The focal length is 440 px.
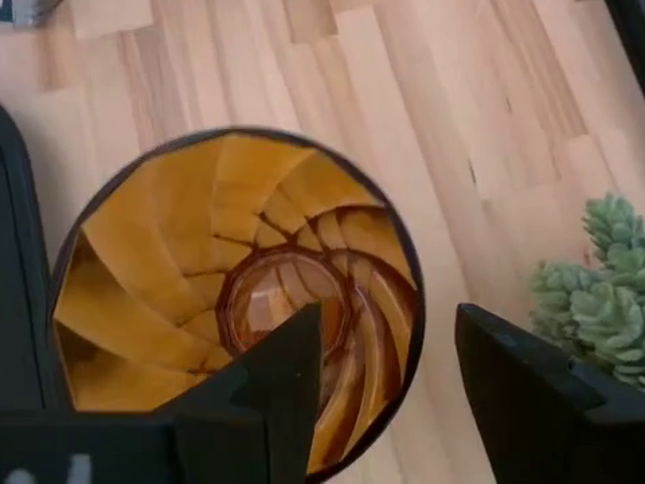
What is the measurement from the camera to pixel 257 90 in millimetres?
237

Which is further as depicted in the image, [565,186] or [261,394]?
[565,186]

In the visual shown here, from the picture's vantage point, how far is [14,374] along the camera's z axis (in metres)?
0.211

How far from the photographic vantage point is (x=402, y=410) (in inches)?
8.13

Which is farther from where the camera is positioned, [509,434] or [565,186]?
[565,186]

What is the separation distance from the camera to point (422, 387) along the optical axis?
20.8 cm

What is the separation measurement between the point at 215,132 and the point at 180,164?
12mm

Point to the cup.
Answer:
(237, 296)

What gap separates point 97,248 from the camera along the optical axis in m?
0.113

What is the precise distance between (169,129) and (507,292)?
19.4 cm

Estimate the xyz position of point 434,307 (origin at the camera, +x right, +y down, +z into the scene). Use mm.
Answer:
(57, 33, 215)

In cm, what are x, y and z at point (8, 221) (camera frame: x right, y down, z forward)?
(-15.4, -1.0, 22.5)

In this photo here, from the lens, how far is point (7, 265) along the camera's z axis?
8.69 inches

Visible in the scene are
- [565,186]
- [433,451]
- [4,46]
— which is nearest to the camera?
[433,451]

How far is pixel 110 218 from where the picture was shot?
0.113 m

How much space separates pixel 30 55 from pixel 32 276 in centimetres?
12.5

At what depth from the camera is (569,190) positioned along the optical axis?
223 mm

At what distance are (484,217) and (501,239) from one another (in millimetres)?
15
